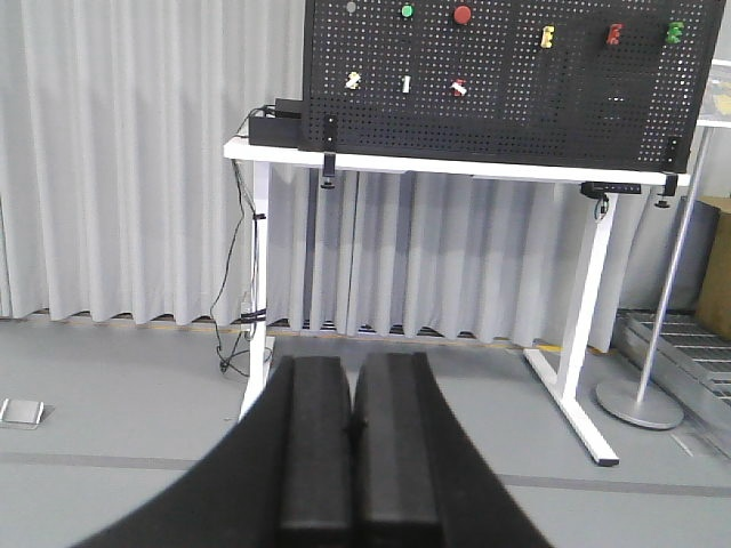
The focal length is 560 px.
how far is the spot at (305, 467) from the board at (503, 80) in real life
I need it in feet. Digits only.
5
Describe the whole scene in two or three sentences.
A white desk with tall legs stands on a grey floor in front of a pale grey curtain, with a black perforated board mounted along its front edge. Small colourful pieces are attached to the board, and dark cables hang down by the left leg. On the right are a pole with a round base and a brown box, while dark gripper fingers reach in from the bottom.
Is the spot at (540, 506) or the spot at (305, 467) the nearer one?
spot at (305, 467)
In terms of distance to the camera, which is greater: the board at (503, 80) or the spot at (679, 451)?
spot at (679, 451)
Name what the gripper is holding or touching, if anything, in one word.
Nothing
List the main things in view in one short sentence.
A white standing desk, a black pegboard with colourful pieces, a grey curtain, a round-based metal stand, a brown box and dark gripper fingers are in view.
